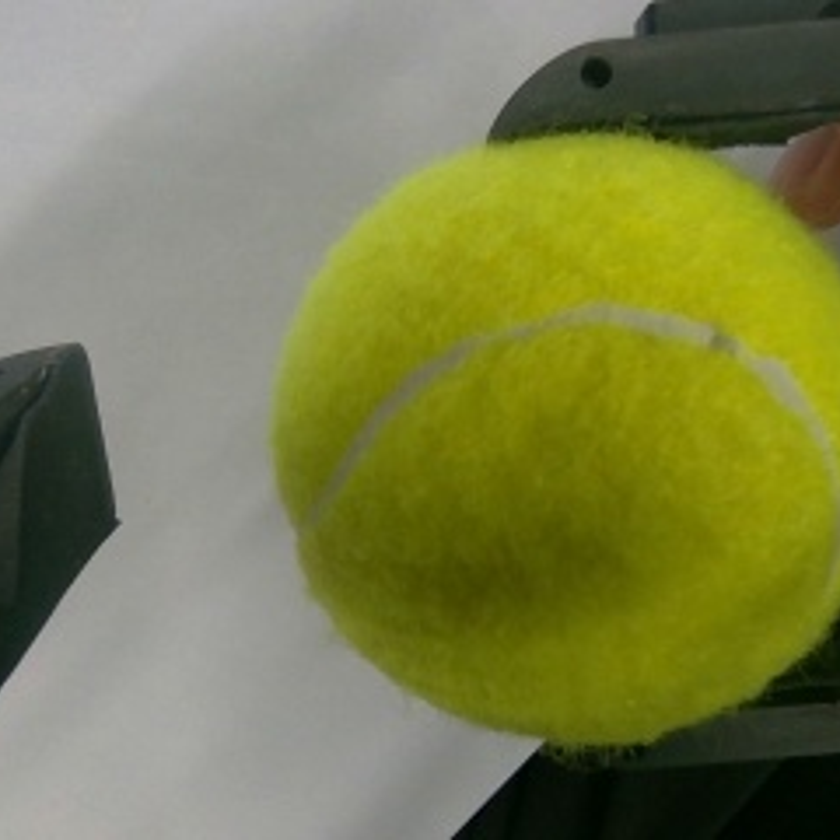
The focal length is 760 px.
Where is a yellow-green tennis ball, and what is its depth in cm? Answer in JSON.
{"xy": [582, 428], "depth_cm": 4.9}
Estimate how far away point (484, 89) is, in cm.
16.8
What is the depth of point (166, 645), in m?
0.180
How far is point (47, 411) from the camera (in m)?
0.096
